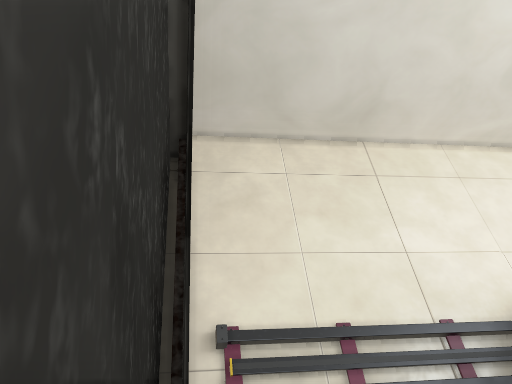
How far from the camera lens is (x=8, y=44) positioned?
196mm

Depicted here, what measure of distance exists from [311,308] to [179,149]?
0.967 metres

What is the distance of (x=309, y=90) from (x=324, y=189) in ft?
1.696

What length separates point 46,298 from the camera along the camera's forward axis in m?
0.256

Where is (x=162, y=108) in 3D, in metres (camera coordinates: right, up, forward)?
(-0.313, 0.279, 1.452)

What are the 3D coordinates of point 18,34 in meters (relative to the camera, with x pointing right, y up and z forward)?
(-0.113, 0.075, 0.207)

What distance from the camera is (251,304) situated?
1737 millimetres

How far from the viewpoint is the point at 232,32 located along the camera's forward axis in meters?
1.968

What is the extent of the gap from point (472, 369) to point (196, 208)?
1.314 m

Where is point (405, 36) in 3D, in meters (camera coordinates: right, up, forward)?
(0.712, 0.740, 2.067)

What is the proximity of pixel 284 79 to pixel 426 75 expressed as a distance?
0.742 m

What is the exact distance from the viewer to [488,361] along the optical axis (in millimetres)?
1675

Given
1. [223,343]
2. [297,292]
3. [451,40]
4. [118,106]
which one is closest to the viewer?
[118,106]

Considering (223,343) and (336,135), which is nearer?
(223,343)

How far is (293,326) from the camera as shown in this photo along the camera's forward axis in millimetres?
1696

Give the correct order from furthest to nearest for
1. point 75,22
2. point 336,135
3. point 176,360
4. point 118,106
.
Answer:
point 336,135
point 176,360
point 118,106
point 75,22

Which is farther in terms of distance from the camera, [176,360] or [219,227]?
[219,227]

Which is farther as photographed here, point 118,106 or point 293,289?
point 293,289

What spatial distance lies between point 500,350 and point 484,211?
31.71 inches

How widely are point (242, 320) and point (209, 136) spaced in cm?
109.6

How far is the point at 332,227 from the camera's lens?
2.067 metres

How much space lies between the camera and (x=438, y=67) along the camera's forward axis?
87.19 inches

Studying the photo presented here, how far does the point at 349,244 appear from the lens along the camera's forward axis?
2010 millimetres
